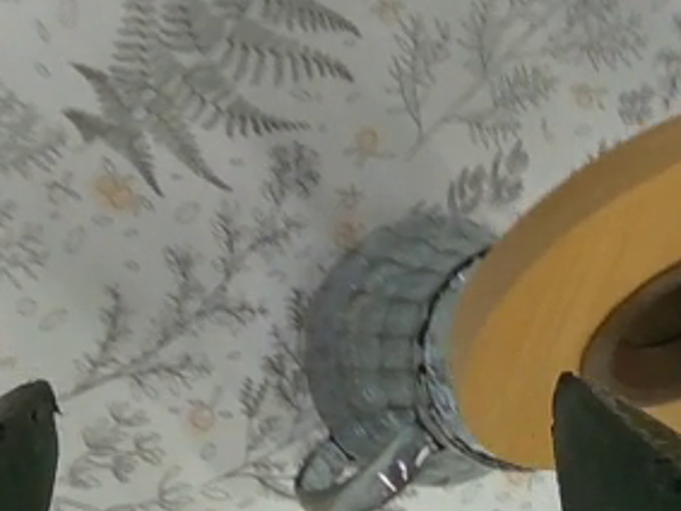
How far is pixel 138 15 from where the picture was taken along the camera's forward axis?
380 millimetres

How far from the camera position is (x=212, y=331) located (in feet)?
1.244

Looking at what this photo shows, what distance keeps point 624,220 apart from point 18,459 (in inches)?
4.69

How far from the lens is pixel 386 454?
31.1 cm

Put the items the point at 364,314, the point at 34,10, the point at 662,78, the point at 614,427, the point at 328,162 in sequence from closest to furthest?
the point at 614,427 → the point at 364,314 → the point at 34,10 → the point at 328,162 → the point at 662,78

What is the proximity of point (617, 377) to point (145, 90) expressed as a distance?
23.1cm

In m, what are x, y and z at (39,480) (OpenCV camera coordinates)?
(-0.045, 0.033, 0.137)

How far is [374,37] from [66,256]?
15.9 cm

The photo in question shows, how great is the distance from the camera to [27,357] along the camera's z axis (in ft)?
1.174

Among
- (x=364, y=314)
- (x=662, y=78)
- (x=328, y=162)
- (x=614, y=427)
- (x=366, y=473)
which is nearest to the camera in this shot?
(x=614, y=427)

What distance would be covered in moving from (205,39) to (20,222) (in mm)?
105

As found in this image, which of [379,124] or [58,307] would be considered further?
[379,124]

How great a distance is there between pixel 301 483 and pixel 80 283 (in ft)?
0.391

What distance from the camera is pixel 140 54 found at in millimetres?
379

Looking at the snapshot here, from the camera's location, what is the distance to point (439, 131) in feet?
1.358

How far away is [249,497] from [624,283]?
0.225 m

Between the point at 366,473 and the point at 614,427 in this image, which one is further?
the point at 366,473

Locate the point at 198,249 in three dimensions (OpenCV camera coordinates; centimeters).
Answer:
(-5.7, -0.2, 38.0)

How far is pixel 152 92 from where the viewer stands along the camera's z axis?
0.379m

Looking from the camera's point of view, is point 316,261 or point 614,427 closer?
point 614,427

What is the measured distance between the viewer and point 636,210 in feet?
0.597

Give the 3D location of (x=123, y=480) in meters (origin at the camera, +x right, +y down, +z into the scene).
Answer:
(-0.085, 0.088, 0.365)

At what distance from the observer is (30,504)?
131mm
